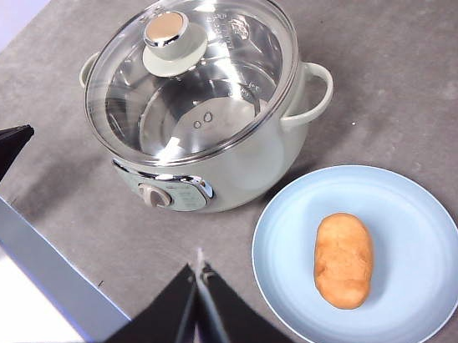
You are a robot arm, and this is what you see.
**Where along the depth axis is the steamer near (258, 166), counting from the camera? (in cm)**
approx. 38.9 centimetres

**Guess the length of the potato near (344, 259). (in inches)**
approx. 3.5 inches

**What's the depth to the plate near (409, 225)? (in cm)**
approx. 39.2 centimetres

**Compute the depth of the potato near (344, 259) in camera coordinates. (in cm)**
approx. 34.9 centimetres

